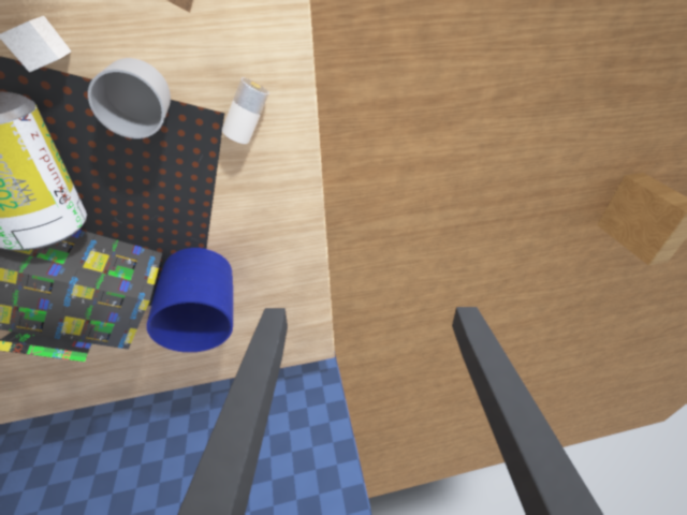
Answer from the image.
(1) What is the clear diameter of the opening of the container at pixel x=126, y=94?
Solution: 4.9 cm
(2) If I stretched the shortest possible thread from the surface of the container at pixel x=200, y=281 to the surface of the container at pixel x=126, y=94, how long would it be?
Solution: 14.8 cm
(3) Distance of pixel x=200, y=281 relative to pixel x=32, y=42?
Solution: 23.1 cm
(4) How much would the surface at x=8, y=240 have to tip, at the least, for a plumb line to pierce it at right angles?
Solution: 10°
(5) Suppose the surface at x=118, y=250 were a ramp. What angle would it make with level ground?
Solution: 90°
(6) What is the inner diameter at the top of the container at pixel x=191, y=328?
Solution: 8.1 cm
